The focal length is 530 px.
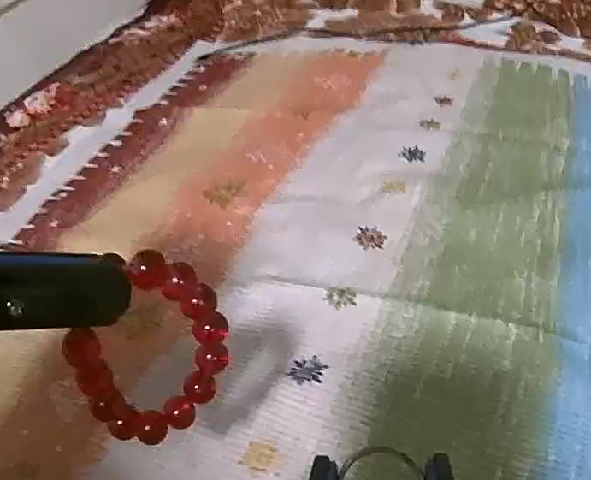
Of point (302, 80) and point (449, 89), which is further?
point (302, 80)

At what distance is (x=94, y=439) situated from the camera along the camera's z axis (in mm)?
272

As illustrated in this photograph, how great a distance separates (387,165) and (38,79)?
73.6 cm

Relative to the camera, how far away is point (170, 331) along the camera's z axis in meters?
0.333

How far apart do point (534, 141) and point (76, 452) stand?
436mm

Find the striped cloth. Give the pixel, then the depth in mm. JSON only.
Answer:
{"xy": [554, 222], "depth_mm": 349}

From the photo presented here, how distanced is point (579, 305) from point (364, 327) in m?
0.135

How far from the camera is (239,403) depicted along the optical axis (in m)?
0.280

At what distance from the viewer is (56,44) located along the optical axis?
885 millimetres

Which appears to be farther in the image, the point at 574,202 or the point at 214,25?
the point at 214,25

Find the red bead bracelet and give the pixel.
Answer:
(153, 351)

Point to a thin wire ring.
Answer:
(384, 455)

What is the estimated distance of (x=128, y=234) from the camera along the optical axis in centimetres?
43.1

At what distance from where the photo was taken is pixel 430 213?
380 millimetres

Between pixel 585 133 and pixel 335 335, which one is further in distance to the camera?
pixel 585 133

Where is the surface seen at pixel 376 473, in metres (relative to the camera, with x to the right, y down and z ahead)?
(0.038, 0.113, 0.234)

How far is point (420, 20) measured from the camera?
710 millimetres

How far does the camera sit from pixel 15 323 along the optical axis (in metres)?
0.125

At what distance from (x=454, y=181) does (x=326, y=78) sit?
25.4cm

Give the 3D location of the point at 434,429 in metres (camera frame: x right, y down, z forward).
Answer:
(0.069, 0.095, 0.247)
